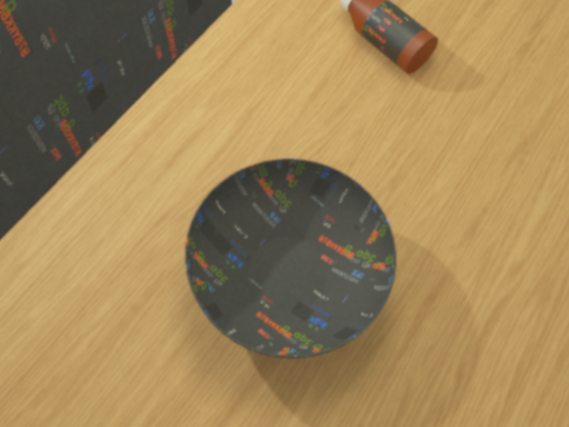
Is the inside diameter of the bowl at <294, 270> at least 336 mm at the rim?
no
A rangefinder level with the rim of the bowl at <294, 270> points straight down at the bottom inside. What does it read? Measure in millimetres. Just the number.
64
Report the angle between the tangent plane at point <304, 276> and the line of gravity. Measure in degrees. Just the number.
90
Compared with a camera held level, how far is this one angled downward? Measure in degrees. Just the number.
65
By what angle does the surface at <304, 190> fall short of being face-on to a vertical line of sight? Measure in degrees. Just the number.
47
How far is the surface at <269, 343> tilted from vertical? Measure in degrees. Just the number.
45
